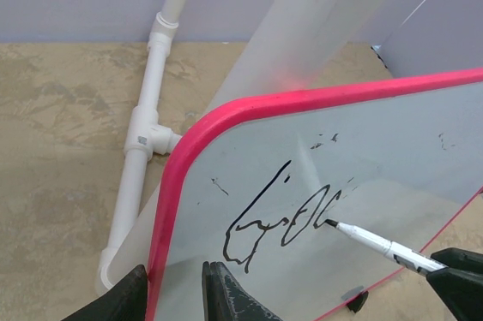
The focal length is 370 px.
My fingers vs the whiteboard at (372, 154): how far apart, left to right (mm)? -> right by 90
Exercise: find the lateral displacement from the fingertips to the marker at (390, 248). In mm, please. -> right by 111
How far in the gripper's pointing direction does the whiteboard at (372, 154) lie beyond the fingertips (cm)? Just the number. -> 5.5
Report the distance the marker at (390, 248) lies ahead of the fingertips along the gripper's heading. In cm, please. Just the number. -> 3.5
